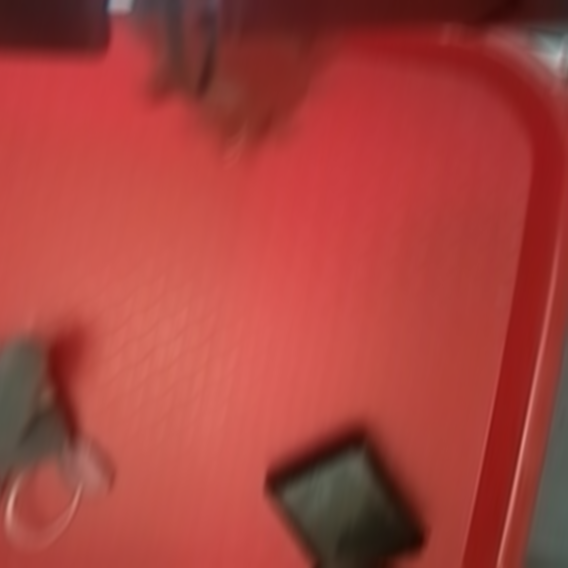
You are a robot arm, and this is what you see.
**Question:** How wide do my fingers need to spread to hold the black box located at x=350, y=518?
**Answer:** I'd say 41 millimeters.

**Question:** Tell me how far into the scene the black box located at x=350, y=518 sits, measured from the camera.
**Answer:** Around 254 millimeters.

